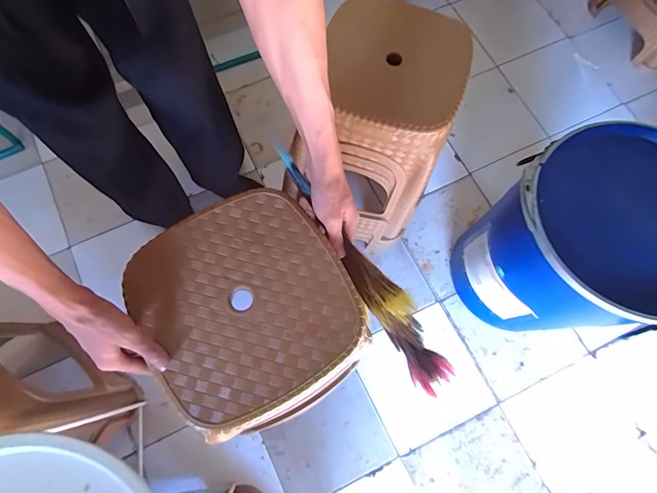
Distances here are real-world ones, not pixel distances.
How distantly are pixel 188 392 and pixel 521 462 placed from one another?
0.95 meters

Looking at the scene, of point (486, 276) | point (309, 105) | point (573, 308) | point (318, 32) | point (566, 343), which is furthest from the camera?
point (566, 343)

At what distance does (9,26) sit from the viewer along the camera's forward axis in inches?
15.31

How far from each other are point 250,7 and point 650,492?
1391 mm

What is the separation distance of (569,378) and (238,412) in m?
1.02

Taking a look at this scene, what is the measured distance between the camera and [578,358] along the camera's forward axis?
113.2 centimetres

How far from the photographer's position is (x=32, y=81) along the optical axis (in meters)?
0.46

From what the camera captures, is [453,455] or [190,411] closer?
[190,411]

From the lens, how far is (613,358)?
1.14 m

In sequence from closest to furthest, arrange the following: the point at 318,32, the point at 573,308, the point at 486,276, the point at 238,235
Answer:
the point at 318,32 < the point at 238,235 < the point at 573,308 < the point at 486,276

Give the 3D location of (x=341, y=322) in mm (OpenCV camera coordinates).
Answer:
(14, 95, 491)

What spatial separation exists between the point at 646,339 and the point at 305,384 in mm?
1116

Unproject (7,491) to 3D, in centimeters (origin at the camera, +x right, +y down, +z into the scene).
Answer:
(-43.8, 33.4, 49.6)

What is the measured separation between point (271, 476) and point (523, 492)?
24.55 inches

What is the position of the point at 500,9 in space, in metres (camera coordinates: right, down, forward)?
(0.624, -0.875, 1.512)

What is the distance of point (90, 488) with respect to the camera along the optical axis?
1.653ft

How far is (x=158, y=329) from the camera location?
46.6cm

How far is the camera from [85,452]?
507 mm

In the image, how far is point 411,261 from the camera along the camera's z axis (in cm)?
116.3

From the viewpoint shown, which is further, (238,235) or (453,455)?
(453,455)

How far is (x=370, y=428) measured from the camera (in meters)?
1.02

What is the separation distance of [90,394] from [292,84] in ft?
2.64

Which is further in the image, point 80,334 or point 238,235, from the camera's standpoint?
point 238,235
